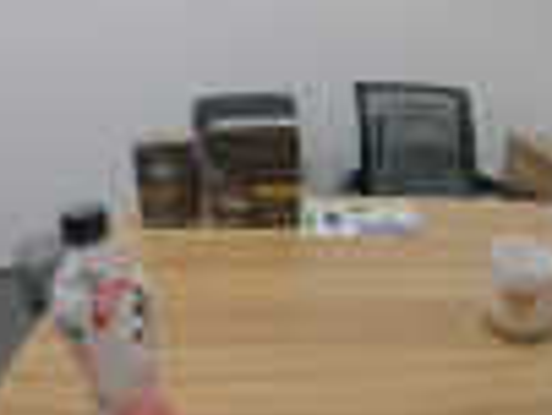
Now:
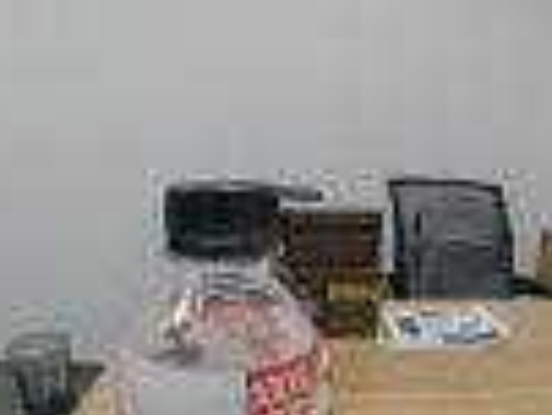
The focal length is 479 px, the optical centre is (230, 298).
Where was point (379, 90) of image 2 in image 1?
[350, 0]
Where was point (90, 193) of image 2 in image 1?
[80, 108]
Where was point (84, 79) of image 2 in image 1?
[68, 5]
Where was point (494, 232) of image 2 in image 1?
[456, 134]
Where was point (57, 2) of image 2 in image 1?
out of view
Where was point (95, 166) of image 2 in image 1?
[84, 83]
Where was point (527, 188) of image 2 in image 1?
[500, 93]
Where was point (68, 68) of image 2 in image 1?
out of view
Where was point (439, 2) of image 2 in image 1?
out of view
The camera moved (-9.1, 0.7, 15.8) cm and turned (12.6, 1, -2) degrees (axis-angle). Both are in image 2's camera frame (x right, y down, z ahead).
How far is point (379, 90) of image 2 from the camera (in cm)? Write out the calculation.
Match in image 1: (350, 0)
Lens distortion: too large to triangulate
Depth ≈ 162.8 cm
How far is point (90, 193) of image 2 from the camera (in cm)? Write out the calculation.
Match in image 1: (80, 108)
Lens distortion: too large to triangulate
Depth ≈ 181.0 cm
